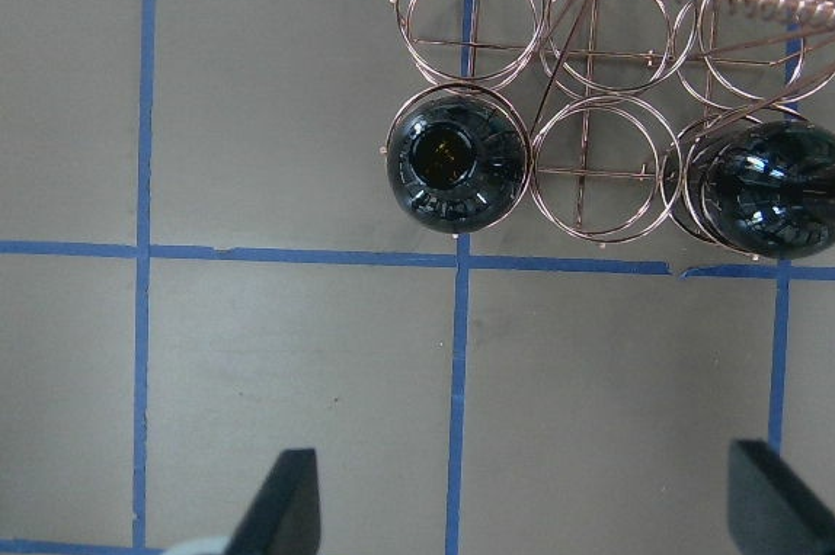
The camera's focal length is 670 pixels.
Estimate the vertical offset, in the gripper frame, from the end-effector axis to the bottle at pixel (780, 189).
up: 5.4 cm
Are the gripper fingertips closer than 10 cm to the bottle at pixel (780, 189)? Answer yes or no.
no
